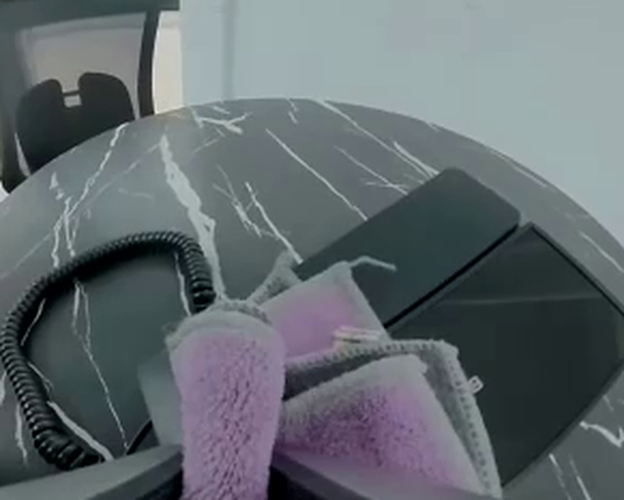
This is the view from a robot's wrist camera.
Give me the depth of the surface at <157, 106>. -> ~793mm.
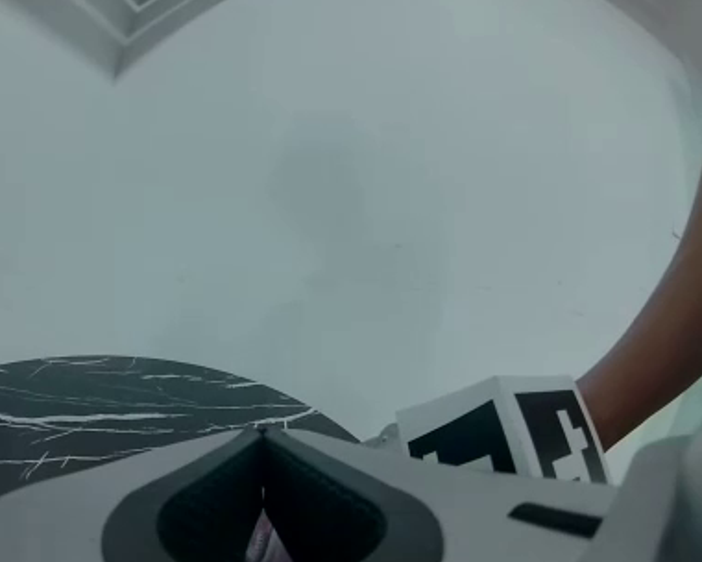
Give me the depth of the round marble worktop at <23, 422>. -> ~182mm.
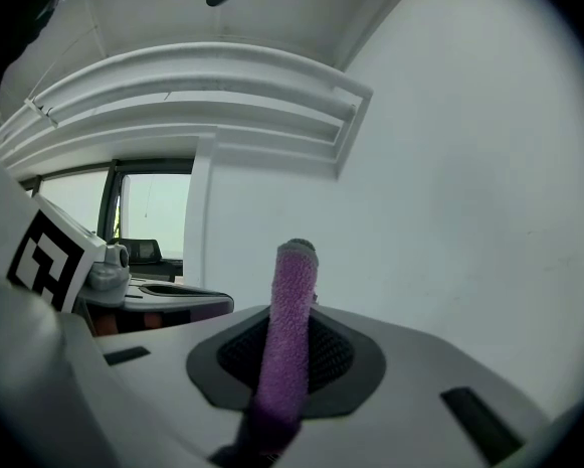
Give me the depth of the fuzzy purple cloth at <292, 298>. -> ~89mm.
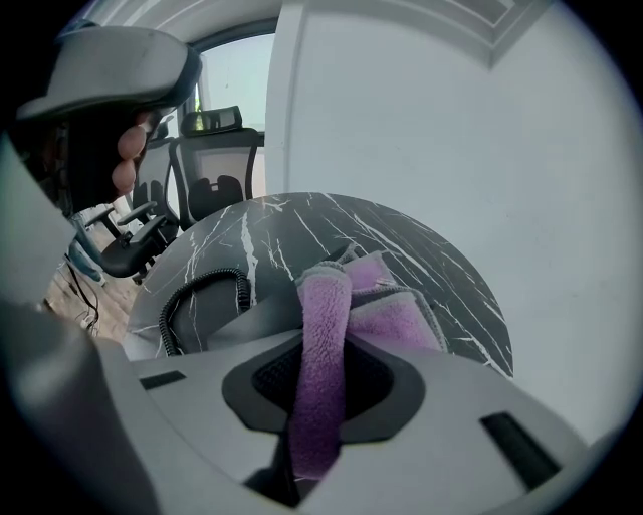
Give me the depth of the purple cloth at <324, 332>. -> ~87mm.
